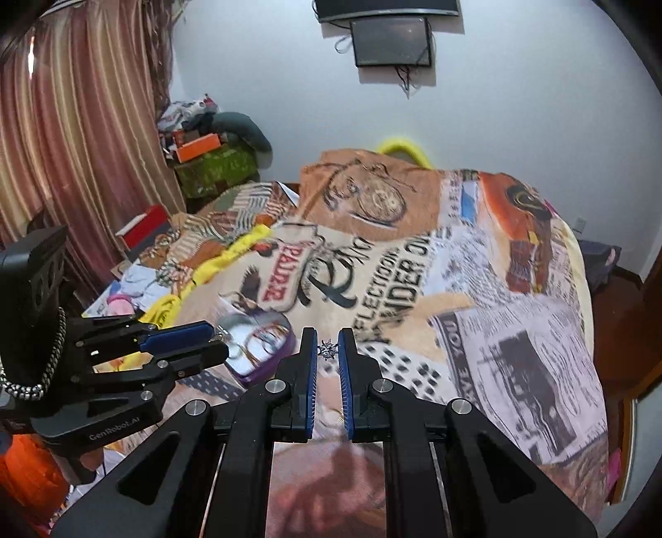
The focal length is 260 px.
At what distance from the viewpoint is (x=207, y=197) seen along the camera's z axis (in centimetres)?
158.5

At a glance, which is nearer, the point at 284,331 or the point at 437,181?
the point at 284,331

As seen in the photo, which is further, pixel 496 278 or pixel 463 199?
pixel 463 199

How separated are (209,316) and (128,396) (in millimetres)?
274

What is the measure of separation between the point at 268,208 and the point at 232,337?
2.721 feet

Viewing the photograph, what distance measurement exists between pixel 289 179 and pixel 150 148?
1.09 m

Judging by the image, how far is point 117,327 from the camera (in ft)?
0.48

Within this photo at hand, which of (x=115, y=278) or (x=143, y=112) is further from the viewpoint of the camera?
(x=143, y=112)

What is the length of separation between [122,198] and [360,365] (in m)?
1.95

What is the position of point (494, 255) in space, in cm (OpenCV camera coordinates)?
(32.3, -3.5, 40.1)

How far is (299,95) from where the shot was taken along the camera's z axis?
4.239 ft

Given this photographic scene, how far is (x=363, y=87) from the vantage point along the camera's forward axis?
1.12 m

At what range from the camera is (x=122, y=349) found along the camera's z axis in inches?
5.49

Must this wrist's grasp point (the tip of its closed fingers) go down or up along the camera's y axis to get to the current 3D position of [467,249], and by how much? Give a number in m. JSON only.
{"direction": "up", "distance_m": 0.078}

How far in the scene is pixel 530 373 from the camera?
0.685 feet

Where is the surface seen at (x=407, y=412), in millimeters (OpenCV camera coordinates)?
(26, 42, 66)

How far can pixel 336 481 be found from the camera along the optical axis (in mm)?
152

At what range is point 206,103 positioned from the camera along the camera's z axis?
1324 mm

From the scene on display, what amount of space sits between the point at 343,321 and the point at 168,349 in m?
0.23

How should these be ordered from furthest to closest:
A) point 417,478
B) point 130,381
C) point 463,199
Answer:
1. point 463,199
2. point 130,381
3. point 417,478

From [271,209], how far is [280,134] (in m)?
0.83

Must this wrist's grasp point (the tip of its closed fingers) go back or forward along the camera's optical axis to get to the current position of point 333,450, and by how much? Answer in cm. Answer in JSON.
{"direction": "forward", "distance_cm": 5.0}

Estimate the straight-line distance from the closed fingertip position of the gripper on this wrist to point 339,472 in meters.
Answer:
0.13

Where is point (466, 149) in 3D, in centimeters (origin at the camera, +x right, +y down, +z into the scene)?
(77.6, -67.1, 110.0)

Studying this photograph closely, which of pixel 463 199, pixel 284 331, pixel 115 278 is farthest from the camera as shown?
pixel 115 278

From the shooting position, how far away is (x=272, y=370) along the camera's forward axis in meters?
0.28

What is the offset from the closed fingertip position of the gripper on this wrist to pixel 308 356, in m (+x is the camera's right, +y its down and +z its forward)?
(-0.006, -0.005, -0.034)
